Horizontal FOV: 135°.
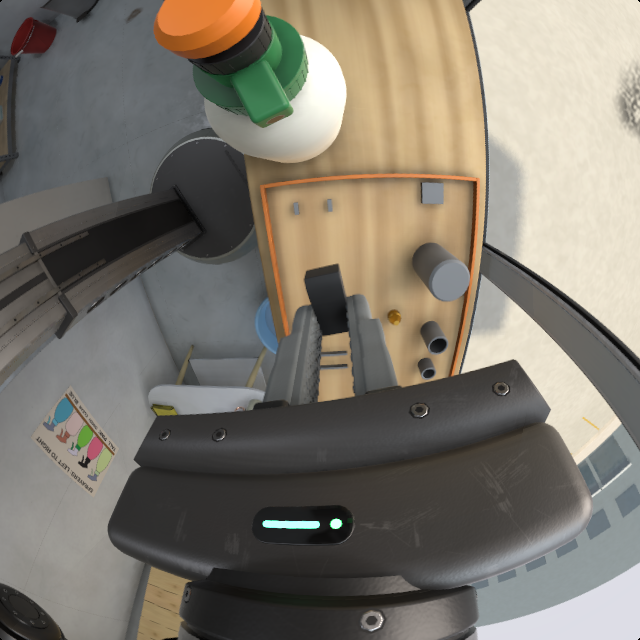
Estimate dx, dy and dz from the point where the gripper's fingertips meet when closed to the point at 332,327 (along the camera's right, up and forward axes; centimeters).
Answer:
(-0.1, -0.7, -0.2)

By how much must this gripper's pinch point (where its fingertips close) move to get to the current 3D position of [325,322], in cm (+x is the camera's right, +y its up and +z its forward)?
(-0.5, -0.4, -0.4)

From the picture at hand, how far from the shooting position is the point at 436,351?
0.382 m

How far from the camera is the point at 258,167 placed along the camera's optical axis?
1.001 ft

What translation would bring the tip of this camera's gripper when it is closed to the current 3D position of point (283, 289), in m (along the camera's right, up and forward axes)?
(-0.060, 0.041, 0.234)

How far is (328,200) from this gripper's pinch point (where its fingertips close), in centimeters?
21.7

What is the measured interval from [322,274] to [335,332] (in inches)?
1.44

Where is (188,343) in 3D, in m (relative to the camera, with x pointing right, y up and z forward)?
(-0.796, -0.142, 1.512)

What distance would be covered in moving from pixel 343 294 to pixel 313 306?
17 mm

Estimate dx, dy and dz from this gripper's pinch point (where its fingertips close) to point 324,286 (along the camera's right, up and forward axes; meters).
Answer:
(-0.006, 0.014, -0.019)

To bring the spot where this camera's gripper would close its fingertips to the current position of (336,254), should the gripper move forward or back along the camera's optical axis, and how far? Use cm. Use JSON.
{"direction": "forward", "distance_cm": 20.4}

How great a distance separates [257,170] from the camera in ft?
1.008

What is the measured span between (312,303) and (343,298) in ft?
0.053

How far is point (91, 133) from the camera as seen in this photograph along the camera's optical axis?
85.2 centimetres

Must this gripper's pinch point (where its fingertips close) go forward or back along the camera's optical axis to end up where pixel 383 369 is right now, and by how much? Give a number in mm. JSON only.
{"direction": "back", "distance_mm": 64}

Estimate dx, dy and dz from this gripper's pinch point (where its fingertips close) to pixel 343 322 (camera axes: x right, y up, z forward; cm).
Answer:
(0.5, -0.4, -0.4)

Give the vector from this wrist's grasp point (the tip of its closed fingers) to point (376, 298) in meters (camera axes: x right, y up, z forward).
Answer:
(0.074, 0.028, 0.235)

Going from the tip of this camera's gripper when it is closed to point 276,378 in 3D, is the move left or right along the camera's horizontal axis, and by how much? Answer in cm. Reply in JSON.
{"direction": "left", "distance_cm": 2.4}

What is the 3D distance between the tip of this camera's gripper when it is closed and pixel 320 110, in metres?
0.146

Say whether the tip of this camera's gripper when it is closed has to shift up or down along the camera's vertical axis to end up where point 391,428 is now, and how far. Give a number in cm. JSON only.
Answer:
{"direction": "down", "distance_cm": 2.6}
